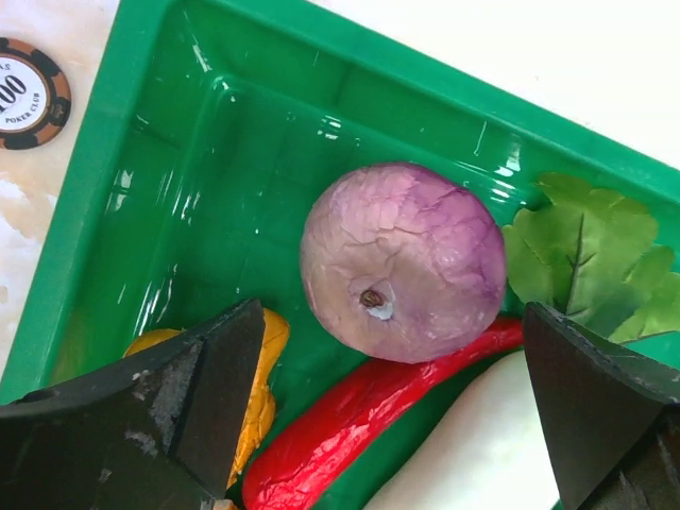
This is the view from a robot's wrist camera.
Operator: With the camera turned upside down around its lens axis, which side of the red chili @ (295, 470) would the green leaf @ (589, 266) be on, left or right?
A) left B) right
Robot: A
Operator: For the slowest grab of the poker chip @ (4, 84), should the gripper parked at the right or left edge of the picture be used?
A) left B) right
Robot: B
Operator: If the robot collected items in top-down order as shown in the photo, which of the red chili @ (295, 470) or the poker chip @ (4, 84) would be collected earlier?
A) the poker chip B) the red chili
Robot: A
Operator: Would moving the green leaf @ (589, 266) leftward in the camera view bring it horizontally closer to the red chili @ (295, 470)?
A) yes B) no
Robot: A
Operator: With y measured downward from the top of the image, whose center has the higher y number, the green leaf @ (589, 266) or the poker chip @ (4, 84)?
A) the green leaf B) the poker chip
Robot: A
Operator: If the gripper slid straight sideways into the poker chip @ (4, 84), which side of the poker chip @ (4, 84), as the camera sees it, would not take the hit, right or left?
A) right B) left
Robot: B
